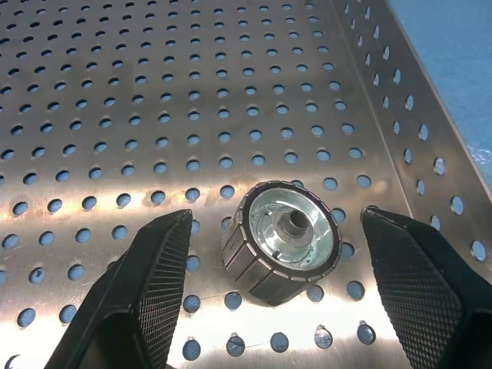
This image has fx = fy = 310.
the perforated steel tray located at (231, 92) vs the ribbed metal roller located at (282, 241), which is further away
perforated steel tray
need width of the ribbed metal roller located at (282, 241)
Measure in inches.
1.4
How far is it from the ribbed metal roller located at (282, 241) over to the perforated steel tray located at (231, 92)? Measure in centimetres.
10.6
